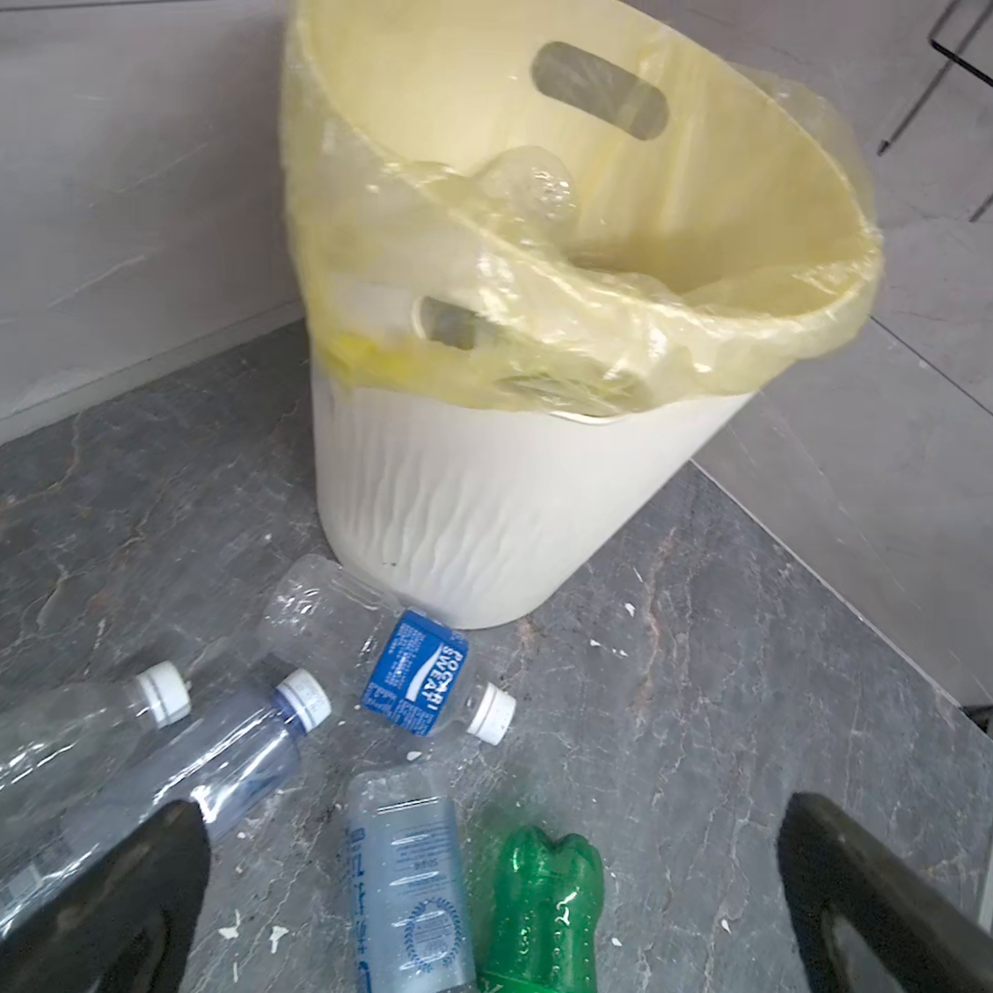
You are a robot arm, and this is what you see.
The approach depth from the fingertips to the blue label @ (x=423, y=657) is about 22 cm.
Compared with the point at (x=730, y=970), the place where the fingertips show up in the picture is higher.
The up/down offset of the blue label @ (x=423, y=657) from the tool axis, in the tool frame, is 15 cm down.
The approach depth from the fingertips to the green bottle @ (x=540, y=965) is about 11 cm.
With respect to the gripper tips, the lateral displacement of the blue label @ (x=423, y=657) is 4 cm to the left.
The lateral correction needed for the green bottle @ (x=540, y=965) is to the right.
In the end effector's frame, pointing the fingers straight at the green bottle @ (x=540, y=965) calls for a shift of 2 cm to the right and 24 cm down.
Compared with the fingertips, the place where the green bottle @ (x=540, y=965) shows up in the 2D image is lower.
